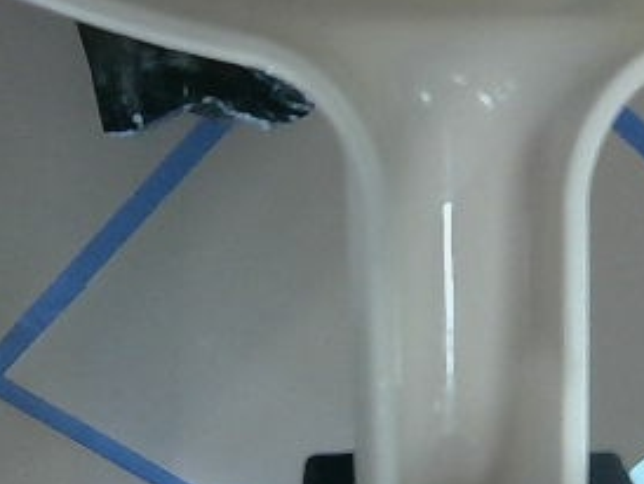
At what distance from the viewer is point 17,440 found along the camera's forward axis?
419mm

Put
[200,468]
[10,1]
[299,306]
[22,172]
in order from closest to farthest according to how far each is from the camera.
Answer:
1. [10,1]
2. [22,172]
3. [299,306]
4. [200,468]

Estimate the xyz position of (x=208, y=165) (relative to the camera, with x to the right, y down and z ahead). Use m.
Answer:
(-0.038, -0.026, 0.375)

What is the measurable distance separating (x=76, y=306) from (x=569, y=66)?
0.28 metres

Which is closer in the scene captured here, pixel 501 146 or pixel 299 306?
pixel 501 146

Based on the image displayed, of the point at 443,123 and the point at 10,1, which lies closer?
the point at 443,123

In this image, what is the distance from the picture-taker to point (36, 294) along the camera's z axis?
39.3cm

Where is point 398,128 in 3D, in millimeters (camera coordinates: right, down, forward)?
(10, -15, 143)

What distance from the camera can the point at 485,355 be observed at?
0.14 metres

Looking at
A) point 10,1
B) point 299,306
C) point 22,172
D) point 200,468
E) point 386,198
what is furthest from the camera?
point 200,468

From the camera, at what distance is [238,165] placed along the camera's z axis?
375mm

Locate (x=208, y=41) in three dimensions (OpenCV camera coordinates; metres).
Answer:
(-0.015, -0.027, 0.147)

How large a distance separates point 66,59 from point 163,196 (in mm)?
55

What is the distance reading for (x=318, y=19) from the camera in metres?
0.15

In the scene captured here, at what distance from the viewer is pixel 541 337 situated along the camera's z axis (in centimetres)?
14.2

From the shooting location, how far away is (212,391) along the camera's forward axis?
1.360ft

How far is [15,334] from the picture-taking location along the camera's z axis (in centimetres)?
39.9

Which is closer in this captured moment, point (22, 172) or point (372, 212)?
point (372, 212)

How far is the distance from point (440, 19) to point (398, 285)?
0.04 meters

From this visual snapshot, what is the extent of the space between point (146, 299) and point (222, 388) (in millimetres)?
46

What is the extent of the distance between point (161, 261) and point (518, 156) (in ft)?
0.85

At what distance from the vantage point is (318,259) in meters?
0.39
